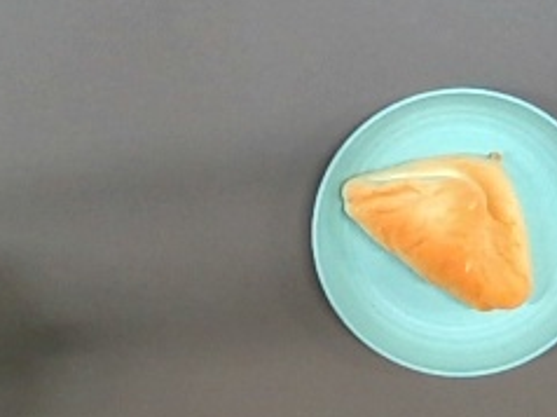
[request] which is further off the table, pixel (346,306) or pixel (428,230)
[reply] pixel (428,230)
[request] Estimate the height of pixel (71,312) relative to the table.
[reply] 0.0 centimeters
